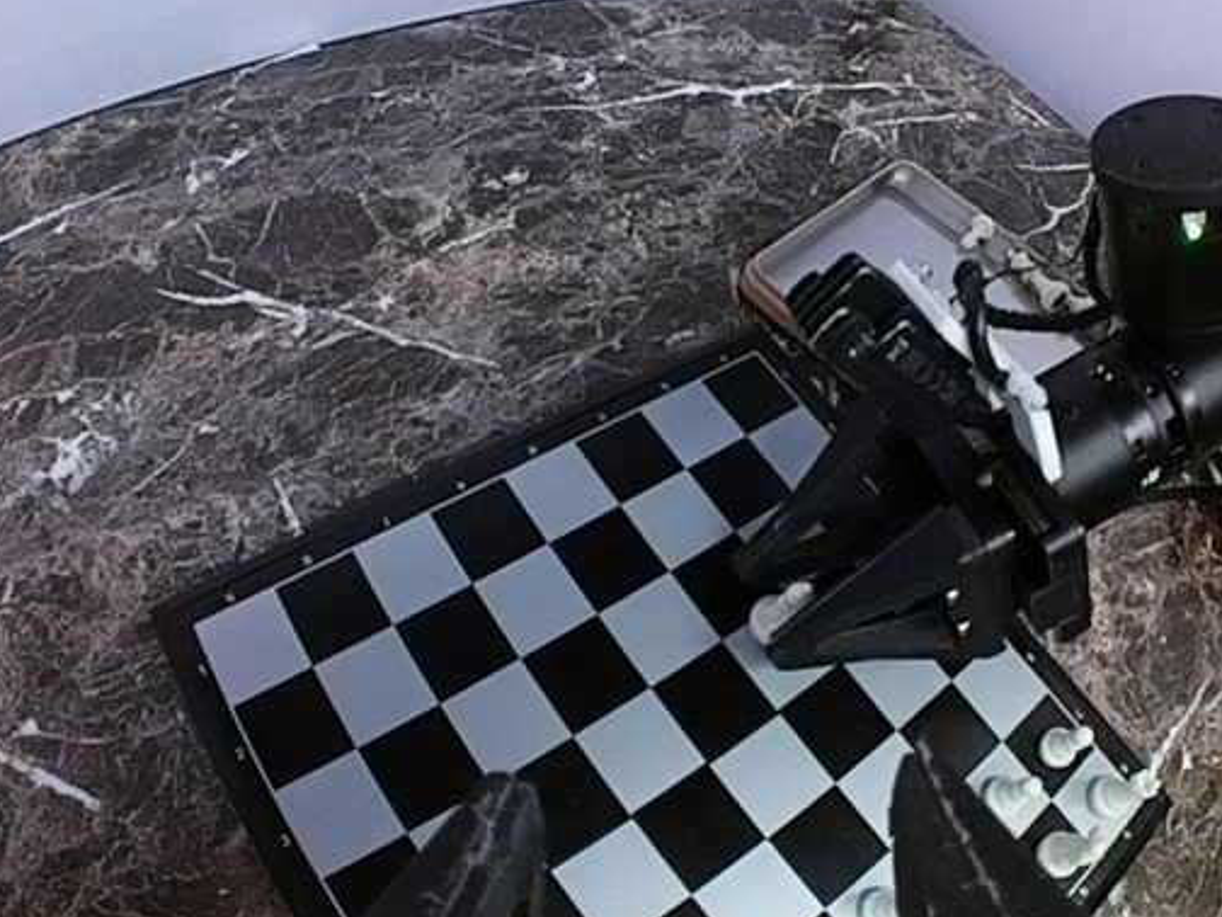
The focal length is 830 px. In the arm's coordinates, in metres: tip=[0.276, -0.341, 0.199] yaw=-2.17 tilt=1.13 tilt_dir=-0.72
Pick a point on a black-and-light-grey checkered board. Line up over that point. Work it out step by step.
Black-and-light-grey checkered board: at (544, 627)
Going straight down, the gripper lands at: (578, 889)
Gap right in the picture ≈ -0.017 m
Gap up in the picture ≈ 0.088 m
Picture right, in the arm's axes = (cos(yaw), sin(yaw)) = (cos(-2.17), sin(-2.17)) = (-0.564, -0.826)
Picture up, in the arm's axes = (-sin(yaw), cos(yaw)) = (0.826, -0.564)
Move = gap right × picture right + gap up × picture up = -0.017 × (-0.564, -0.826) + 0.088 × (0.826, -0.564) = (0.082, -0.036) m
Target = tip + move = (0.276, -0.341) + (0.082, -0.036) = (0.358, -0.377) m
Distance to move = √(0.082² + (-0.036)²) = 0.090 m
Lined up before moving (within 0.02 m)? 0.090 ≥ 0.02, so no
